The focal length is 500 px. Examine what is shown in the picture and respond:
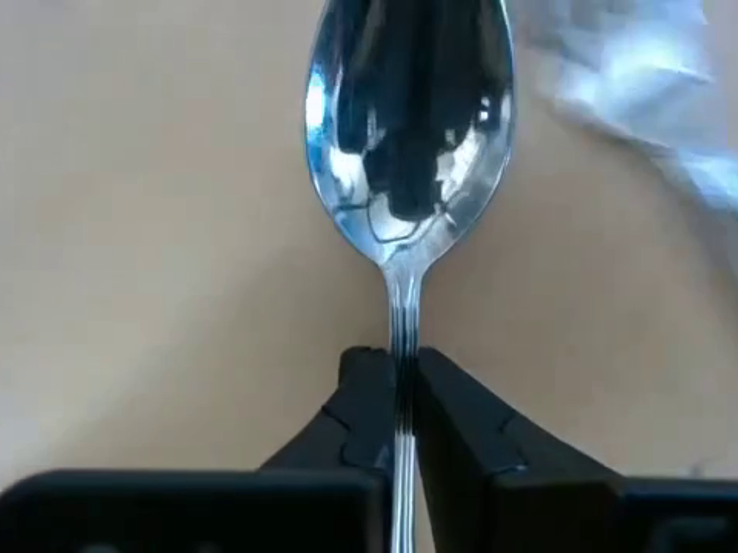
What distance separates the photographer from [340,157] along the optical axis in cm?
9.8

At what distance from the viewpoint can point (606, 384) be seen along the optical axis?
0.110 m

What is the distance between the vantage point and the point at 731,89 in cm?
10.1

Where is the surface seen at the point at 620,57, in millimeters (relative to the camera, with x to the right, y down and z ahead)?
(50, -43, 101)

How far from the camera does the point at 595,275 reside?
10.8 centimetres

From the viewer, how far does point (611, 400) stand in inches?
4.35

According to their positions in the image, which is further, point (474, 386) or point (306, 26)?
point (306, 26)

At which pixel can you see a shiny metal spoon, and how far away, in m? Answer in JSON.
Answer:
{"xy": [409, 114], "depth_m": 0.096}

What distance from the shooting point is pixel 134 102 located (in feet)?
0.361

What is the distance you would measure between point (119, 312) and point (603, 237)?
0.111 meters

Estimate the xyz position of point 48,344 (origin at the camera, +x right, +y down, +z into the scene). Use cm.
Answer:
(-8.0, 1.7, 11.9)

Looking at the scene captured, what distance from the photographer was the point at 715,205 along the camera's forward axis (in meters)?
0.104

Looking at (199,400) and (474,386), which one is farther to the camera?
(199,400)

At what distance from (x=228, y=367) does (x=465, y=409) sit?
64 millimetres

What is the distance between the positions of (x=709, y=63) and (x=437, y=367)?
0.080 metres

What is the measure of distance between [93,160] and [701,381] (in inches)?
5.67

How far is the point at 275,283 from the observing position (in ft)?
0.370
